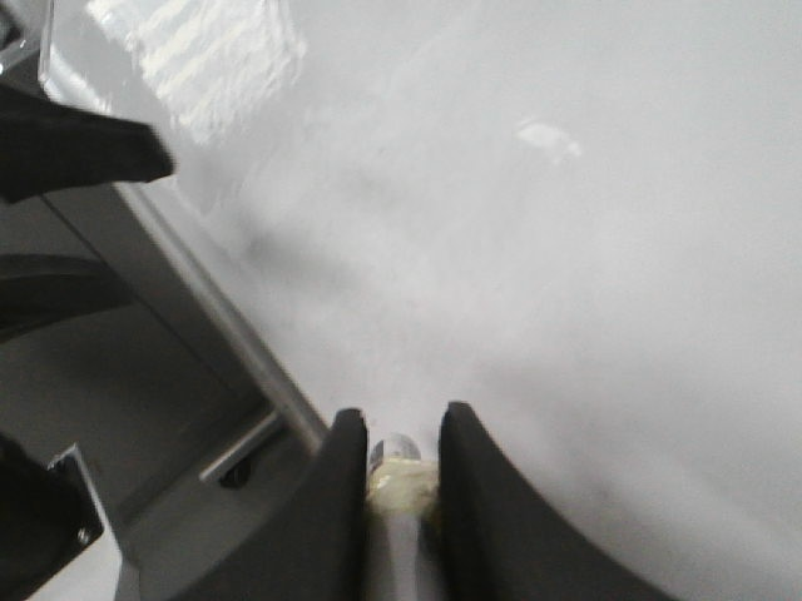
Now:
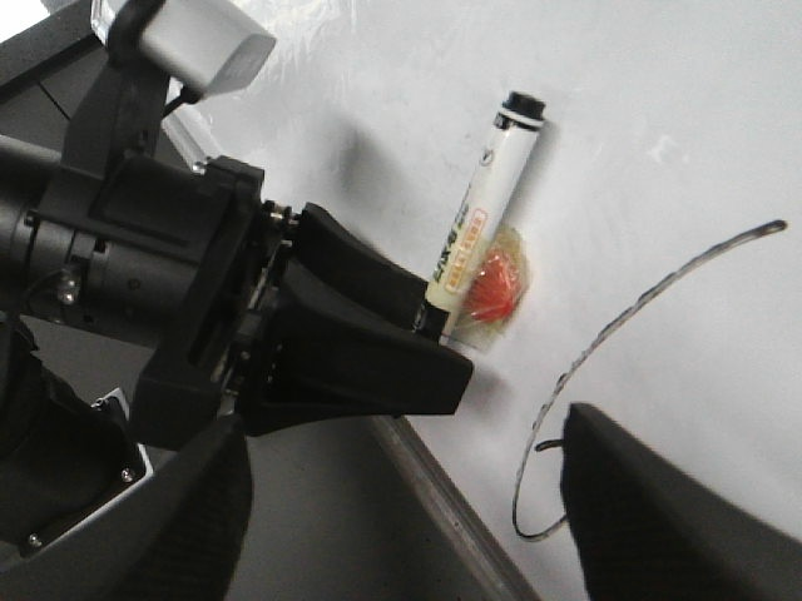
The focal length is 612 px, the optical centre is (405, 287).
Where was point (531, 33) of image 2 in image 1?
[425, 43]
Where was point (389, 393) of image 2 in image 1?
moved
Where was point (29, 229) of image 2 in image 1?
moved
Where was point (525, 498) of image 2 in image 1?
hidden
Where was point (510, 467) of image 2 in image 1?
hidden
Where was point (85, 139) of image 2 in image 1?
moved
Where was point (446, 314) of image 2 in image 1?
moved
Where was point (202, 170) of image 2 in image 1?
moved
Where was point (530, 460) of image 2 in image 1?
hidden
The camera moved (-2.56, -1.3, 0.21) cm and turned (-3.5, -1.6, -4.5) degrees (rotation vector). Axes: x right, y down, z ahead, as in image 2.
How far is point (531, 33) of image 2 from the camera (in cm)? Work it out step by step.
Same point in image 1: (425, 43)
Lens distortion: small
With the camera's turn undone = (425, 43) rotated by (3.5, 1.6, 4.5) degrees = (464, 1)
Disparity in x = 464 - 531 = -67 px
Pixels from centre = 464 - 405 = 59 px
Depth = (focal length × move right - pixels from centre × move ahead) / disparity = (612 × (-2.56) - 59 × 0.21) / (-67) = (-1566.72 - 12.39) / (-67) = -1579.11 / (-67) = 23.6 cm
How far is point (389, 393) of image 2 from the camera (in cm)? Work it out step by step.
Same point in image 1: it moved, so can't triangulate
Depth by eye ≈ 20.3 cm
